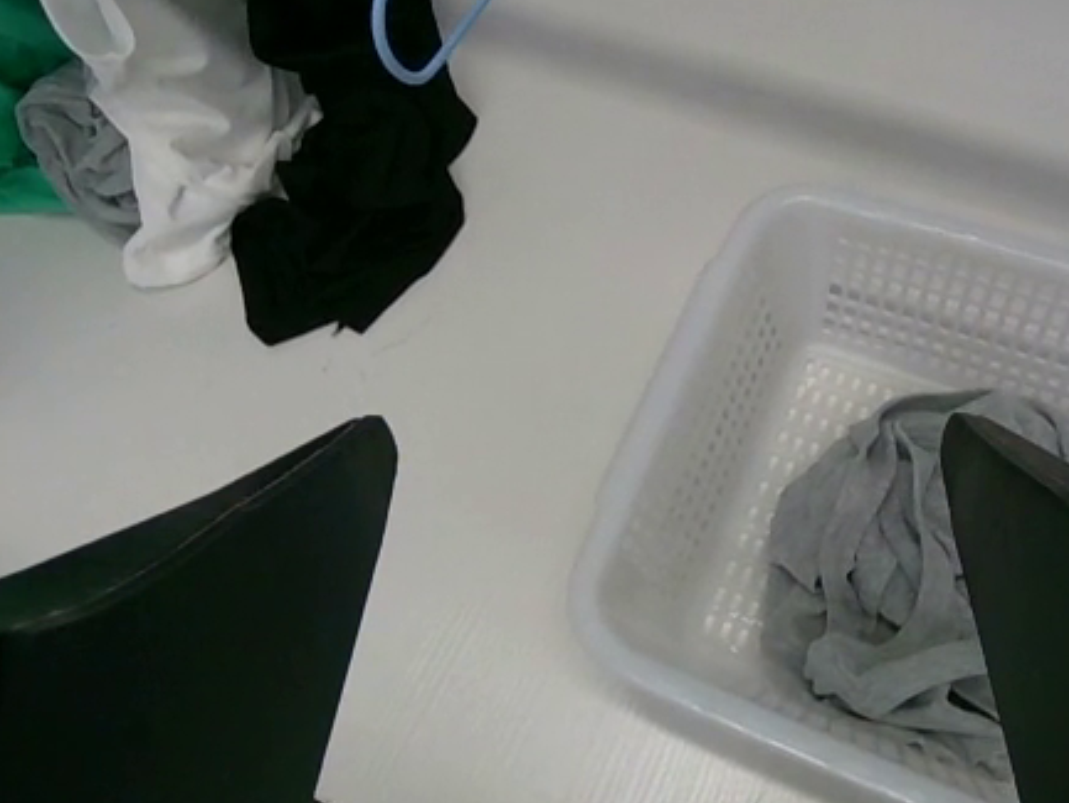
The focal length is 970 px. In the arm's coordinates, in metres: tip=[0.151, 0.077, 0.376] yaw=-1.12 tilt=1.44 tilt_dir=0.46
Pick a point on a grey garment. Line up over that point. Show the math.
Grey garment: pixel (870, 606)
Where the gripper would land: (728, 773)
Offset right in the picture ~ 0.069 m
Offset up in the picture ~ 0.063 m
Picture right, in the arm's axes = (cos(yaw), sin(yaw)) = (cos(-1.12), sin(-1.12)) = (0.436, -0.900)
Picture up, in the arm's axes = (-sin(yaw), cos(yaw)) = (0.900, 0.436)
Move = offset right * picture right + offset up * picture up = 0.069 * (0.436, -0.900) + 0.063 * (0.900, 0.436) = (0.087, -0.035) m
Goal = tip + move = (0.151, 0.077) + (0.087, -0.035) = (0.238, 0.042) m
Distance to move = sqrt(0.087**2 + (-0.035)**2) = 0.094 m
Already lined up (within 0.02 m)? 0.094 >= 0.02, so no
